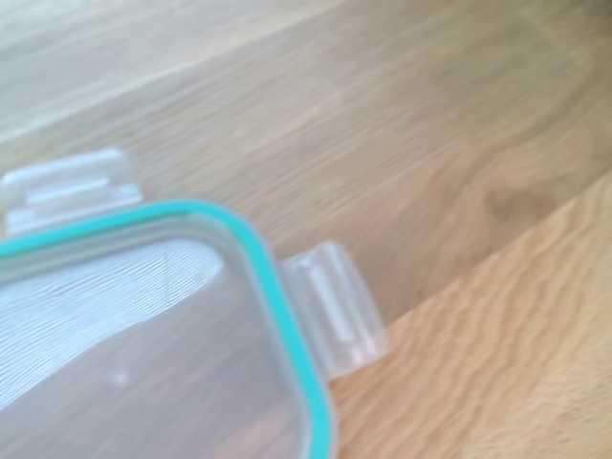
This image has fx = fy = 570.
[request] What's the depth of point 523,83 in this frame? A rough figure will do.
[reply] It's roughly 0.31 m from the lens.
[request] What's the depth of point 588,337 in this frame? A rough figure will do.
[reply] It's roughly 0.24 m from the lens.
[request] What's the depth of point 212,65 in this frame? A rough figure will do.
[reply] It's roughly 0.28 m from the lens.
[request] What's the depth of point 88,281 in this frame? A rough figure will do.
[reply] It's roughly 0.22 m from the lens.
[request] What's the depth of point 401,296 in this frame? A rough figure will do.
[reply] It's roughly 0.24 m from the lens.
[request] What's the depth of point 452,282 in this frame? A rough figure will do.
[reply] It's roughly 0.24 m from the lens.
